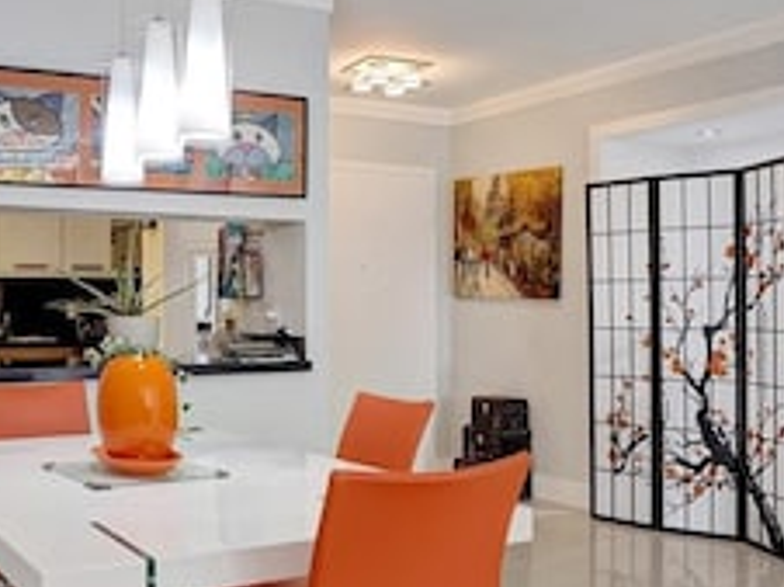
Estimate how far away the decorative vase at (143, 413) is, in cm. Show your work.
Edges: (139, 352), (139, 461)
Physical size ≈ 25.7 cm
Size in the image = 461 − 352 = 109 px
Focal length ≈ 1080 px
Depth = focal length × physical size ÷ size in the image = 1080 × 25.7 ÷ 109 = 254.6 cm
